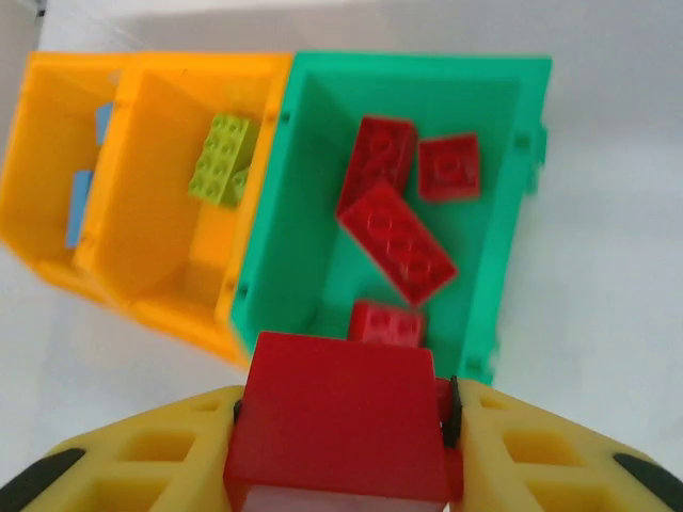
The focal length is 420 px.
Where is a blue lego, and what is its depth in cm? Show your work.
Pixel: (83, 176)
Opposite edges: (67, 248), (84, 170)
Apparent size = √((84 - 67)² + (248 - 170)²) = 80 px
Physical size ≈ 6.5 cm
Distance = focal length × physical size / apparent size = 420 × 6.5 / 80 = 34.1 cm
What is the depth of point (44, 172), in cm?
33.1
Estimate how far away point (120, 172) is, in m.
0.26
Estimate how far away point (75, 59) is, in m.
0.29
